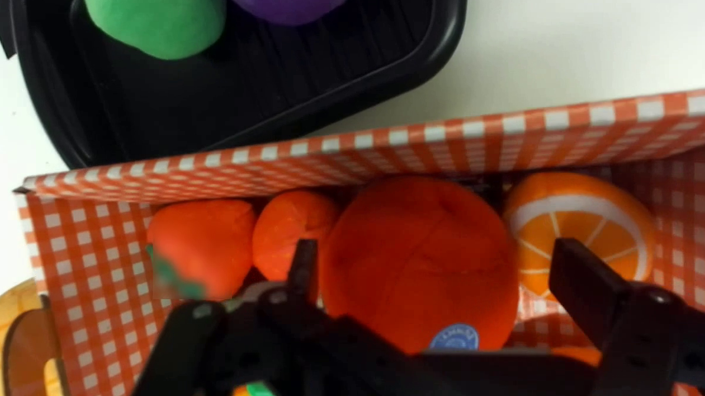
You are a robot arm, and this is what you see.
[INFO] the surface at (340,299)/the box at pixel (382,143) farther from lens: The surface at (340,299)
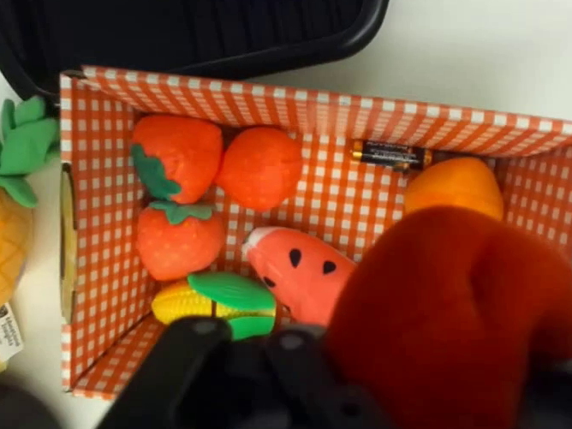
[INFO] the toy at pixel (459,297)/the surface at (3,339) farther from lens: The surface at (3,339)
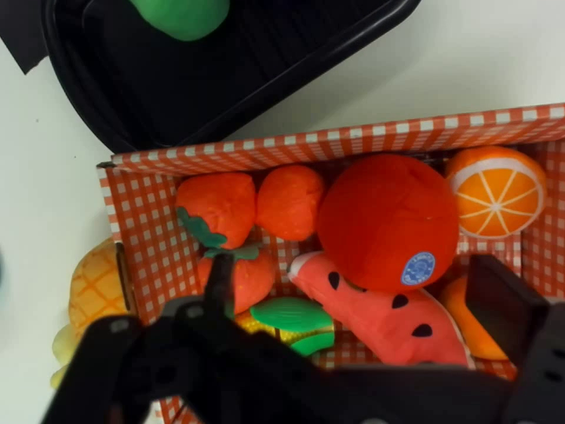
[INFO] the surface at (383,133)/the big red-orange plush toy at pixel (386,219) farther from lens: The big red-orange plush toy at pixel (386,219)
